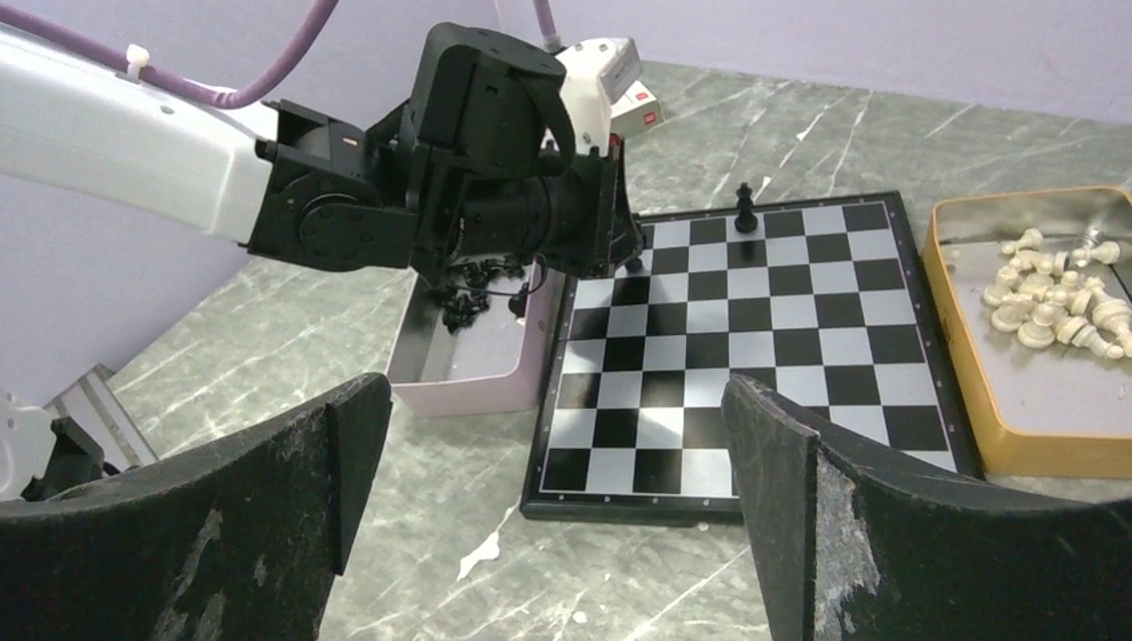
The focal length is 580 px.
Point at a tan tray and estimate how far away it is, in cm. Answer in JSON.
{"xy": [1047, 399], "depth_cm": 36.1}
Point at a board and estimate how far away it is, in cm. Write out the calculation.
Position in the image: (792, 306)
Edge pixels: (548, 382), (944, 344)
Size in pixels = sqrt((944 - 548)^2 + (382 - 344)^2) = 398 px
True size: about 27.9 cm
Depth = focal length * true size / size in pixels = 580 * 27.9 / 398 = 40.7 cm
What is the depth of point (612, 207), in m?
0.39
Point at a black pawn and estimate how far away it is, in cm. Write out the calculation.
Position in the image: (744, 221)
Edge pixels: (746, 183), (746, 233)
Size in pixels = 233 - 183 = 50 px
True size: about 4.3 cm
Depth = focal length * true size / size in pixels = 580 * 4.3 / 50 = 49.9 cm
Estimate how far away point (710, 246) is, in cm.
49.6
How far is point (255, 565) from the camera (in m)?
0.09
